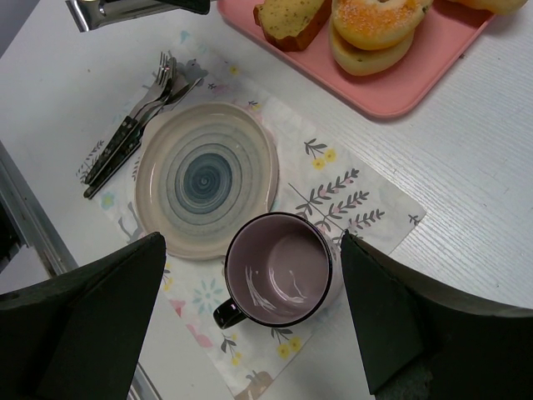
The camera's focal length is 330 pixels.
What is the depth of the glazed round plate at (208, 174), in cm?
39.8
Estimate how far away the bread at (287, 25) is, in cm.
39.6
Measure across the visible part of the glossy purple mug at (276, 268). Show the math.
Actual span ≈ 8.7 cm
Edges: (275, 212), (279, 326)
Span in pixels = √((279 − 275)² + (326 − 212)²) = 114 px
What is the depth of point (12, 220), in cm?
52.4
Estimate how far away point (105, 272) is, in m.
0.093
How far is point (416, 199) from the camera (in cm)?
30.4
